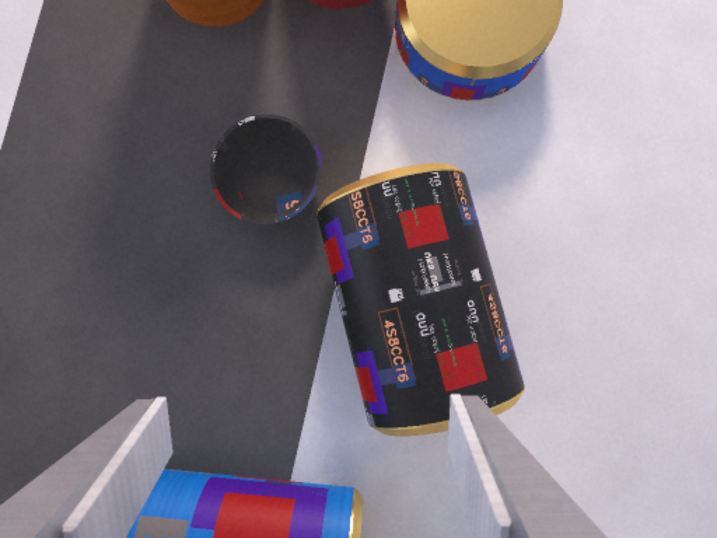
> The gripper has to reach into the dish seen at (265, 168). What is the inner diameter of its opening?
56 mm.
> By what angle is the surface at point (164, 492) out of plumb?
32 deg.
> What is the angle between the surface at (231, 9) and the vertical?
4 deg.
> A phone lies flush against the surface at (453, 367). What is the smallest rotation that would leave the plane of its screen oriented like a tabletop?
5 deg.
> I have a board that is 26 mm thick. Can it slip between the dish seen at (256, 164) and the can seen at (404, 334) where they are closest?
Nope.
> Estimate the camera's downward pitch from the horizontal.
85 deg.
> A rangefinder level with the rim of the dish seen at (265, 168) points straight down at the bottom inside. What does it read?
16 mm.
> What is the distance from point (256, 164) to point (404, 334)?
140 mm.
